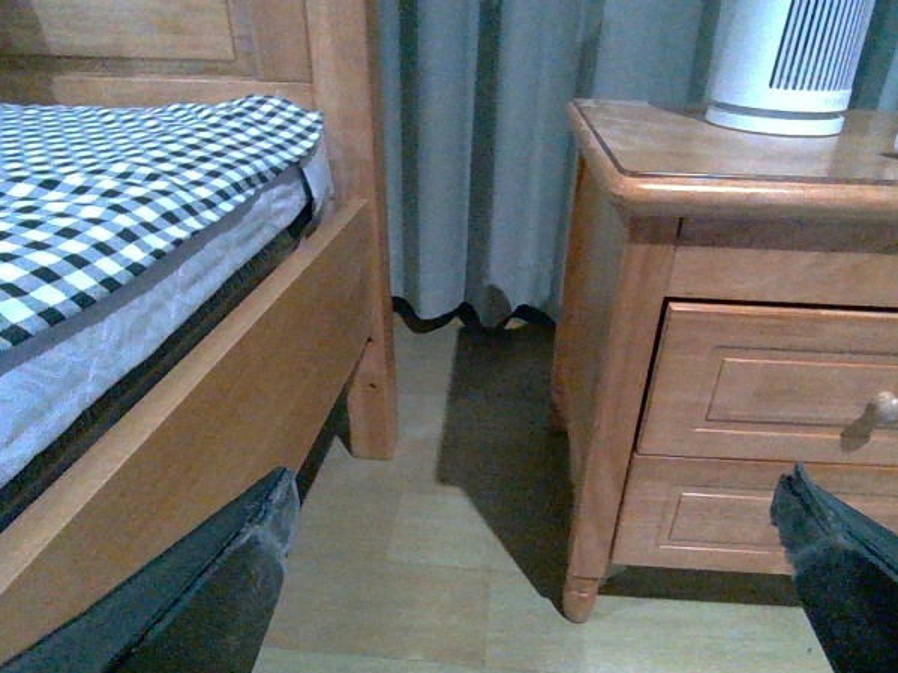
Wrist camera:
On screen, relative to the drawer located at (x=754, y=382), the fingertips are lower.
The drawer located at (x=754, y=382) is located 0.410 m from the end effector's fingertips.
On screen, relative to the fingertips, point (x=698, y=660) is lower.
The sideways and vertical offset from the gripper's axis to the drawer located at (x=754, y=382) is 0.203 m right and 0.169 m down.
